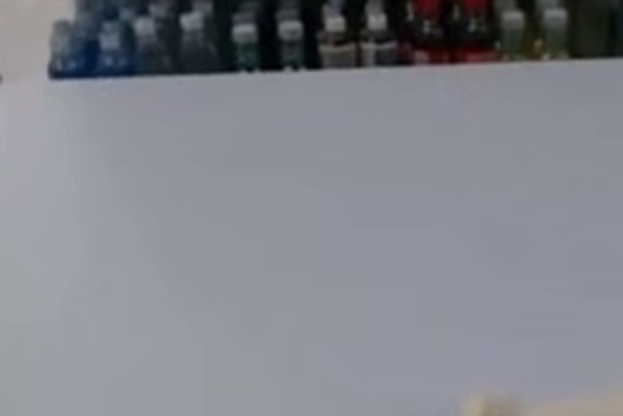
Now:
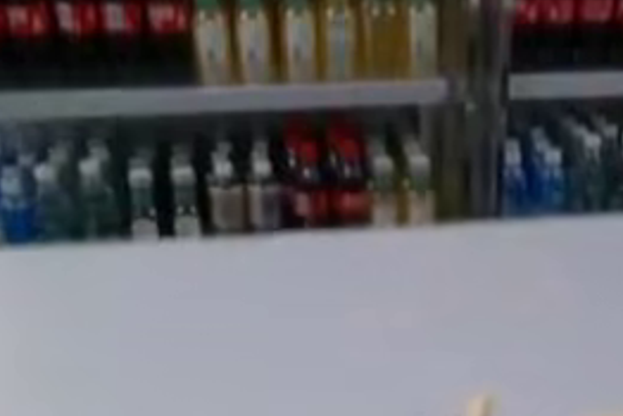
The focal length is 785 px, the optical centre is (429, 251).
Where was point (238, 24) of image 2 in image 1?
out of view
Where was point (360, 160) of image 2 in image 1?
[487, 14]
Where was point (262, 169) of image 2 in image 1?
[377, 24]
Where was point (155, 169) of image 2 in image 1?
[261, 24]
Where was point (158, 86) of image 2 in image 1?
out of view
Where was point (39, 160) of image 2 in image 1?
[139, 14]
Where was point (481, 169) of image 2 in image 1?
out of view
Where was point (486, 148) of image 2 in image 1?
out of view
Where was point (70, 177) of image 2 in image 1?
[171, 31]
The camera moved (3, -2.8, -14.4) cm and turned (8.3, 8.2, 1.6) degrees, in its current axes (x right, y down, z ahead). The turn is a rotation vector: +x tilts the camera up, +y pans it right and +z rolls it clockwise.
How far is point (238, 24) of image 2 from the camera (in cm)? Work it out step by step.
In image 1: out of view, so can't triangulate
Estimated depth ≈ 130.0 cm
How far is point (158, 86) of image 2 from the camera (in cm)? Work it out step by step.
In image 1: out of view, so can't triangulate
Estimated depth ≈ 128.2 cm
